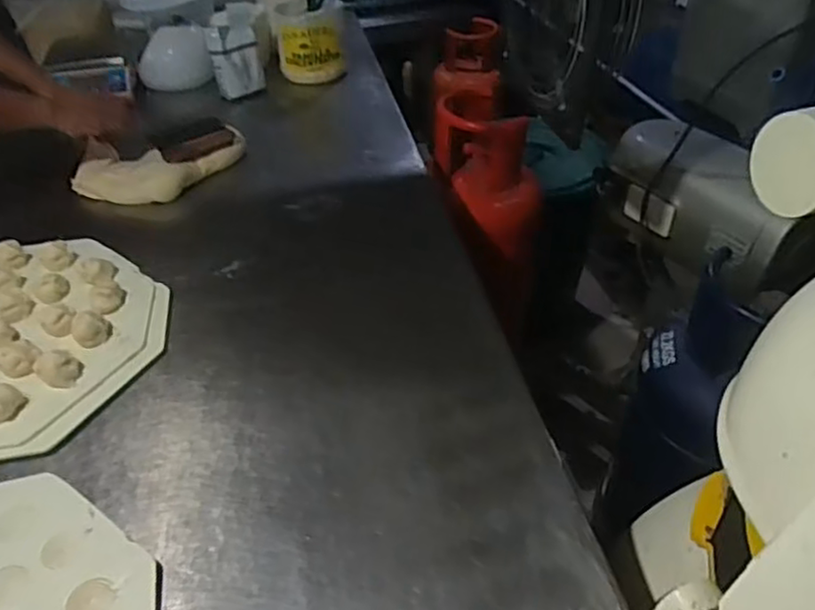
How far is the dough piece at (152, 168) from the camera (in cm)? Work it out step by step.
Opposite edges: (72, 178), (242, 158)
True size ≈ 31.2 cm
Apparent size = √((242 - 72)² + (178 - 158)²) = 171 px
Focal length ≈ 660 px
Distance = focal length · true size / apparent size = 660 · 31.2 / 171 = 120.4 cm
